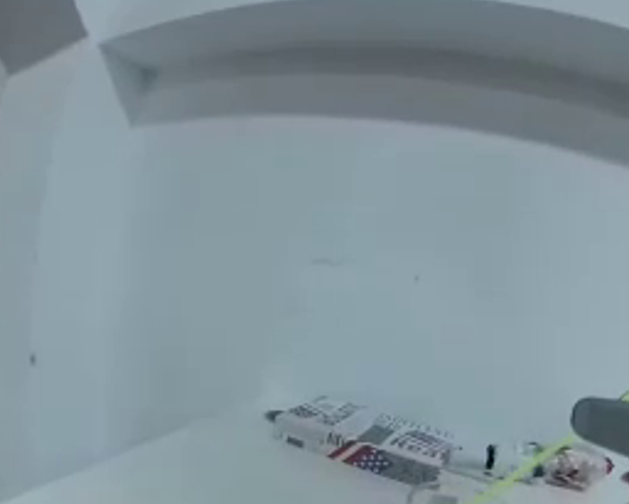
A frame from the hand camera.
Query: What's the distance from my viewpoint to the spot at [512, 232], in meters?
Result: 0.601 meters
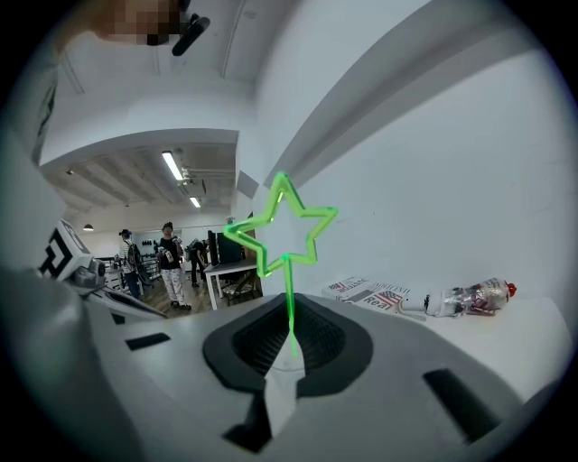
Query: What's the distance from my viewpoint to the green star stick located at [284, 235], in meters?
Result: 1.103 meters
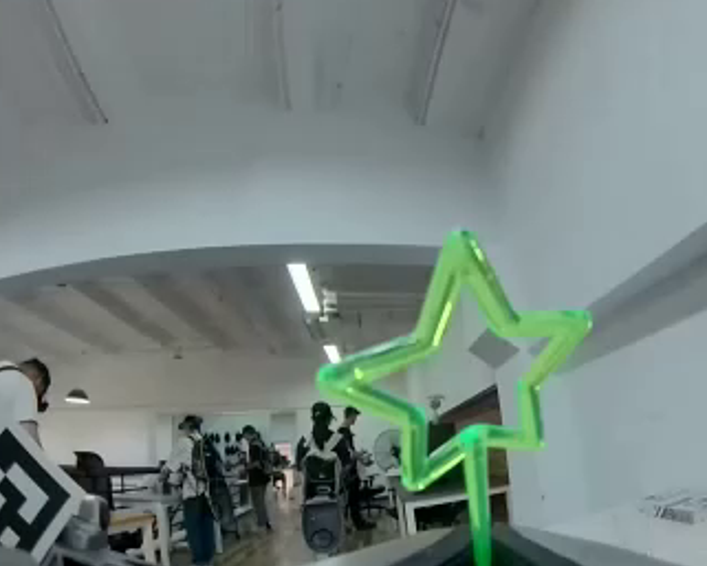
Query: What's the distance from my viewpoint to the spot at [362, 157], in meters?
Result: 2.184 meters
